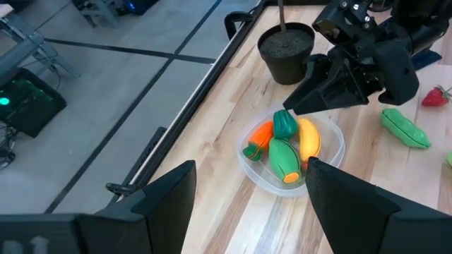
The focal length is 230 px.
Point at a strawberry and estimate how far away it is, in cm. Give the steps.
Position in the image: (436, 99)
Opposite edges: (436, 86), (436, 106)
Size in pixels = 106 - 86 = 20 px
True size ≈ 3.5 cm
Depth = focal length * true size / size in pixels = 230 * 3.5 / 20 = 40.2 cm
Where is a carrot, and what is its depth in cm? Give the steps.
Position in the image: (261, 137)
Opposite edges: (250, 158), (271, 121)
Size in pixels = sqrt((271 - 250)^2 + (158 - 121)^2) = 43 px
True size ≈ 8.7 cm
Depth = focal length * true size / size in pixels = 230 * 8.7 / 43 = 46.5 cm
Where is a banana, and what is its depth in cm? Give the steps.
Position in the image: (309, 135)
Opposite edges: (300, 140), (321, 138)
Size in pixels = sqrt((321 - 300)^2 + (140 - 138)^2) = 21 px
True size ≈ 3.8 cm
Depth = focal length * true size / size in pixels = 230 * 3.8 / 21 = 41.6 cm
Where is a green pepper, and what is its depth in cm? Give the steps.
Position in the image: (400, 126)
Opposite edges: (398, 137), (411, 122)
Size in pixels = sqrt((411 - 398)^2 + (137 - 122)^2) = 20 px
True size ≈ 3.3 cm
Depth = focal length * true size / size in pixels = 230 * 3.3 / 20 = 38.0 cm
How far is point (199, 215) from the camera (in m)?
0.431
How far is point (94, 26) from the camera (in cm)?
333.4
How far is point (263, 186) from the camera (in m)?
0.385
